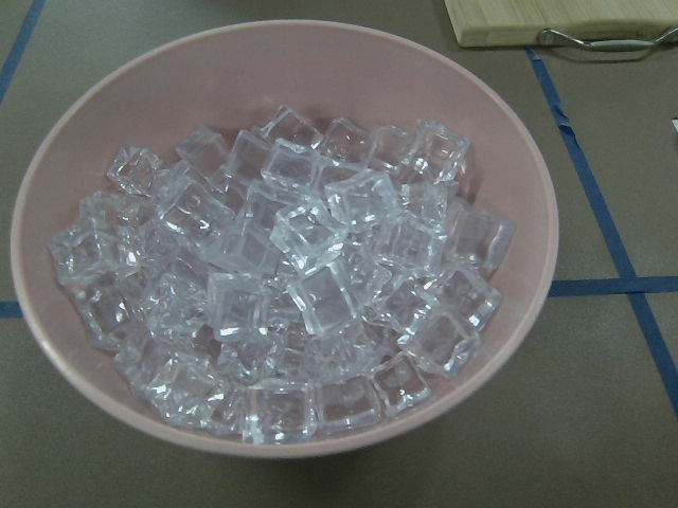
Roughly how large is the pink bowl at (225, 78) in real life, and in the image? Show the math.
Real size ≈ 19.6 cm
Opposite edges: (12, 238), (557, 238)
Size in pixels = 557 - 12 = 545 px
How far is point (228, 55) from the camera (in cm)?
24.6
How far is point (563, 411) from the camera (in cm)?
24.4
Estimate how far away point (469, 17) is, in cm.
38.6
